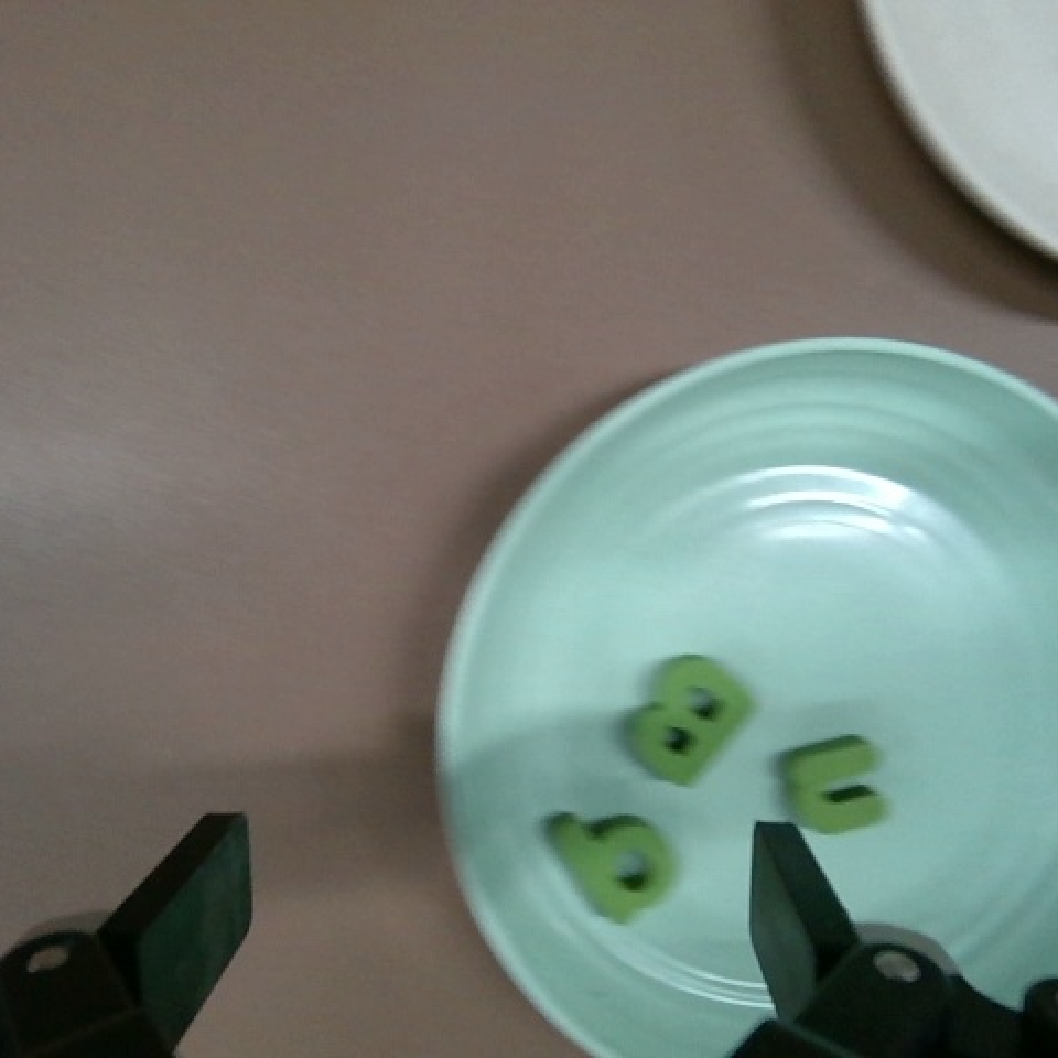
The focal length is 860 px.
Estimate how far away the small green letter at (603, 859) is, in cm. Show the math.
Physical span ≈ 2.3 cm
Edge pixels: (576, 878), (652, 829)
Span in pixels = √((652 - 576)² + (878 - 829)²) = 90 px
Distance from the camera = focal length × physical span / span in pixels = 860 × 2.3 / 90 = 22.0 cm
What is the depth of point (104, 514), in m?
0.217
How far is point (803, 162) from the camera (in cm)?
22.7
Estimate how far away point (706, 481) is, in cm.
22.1
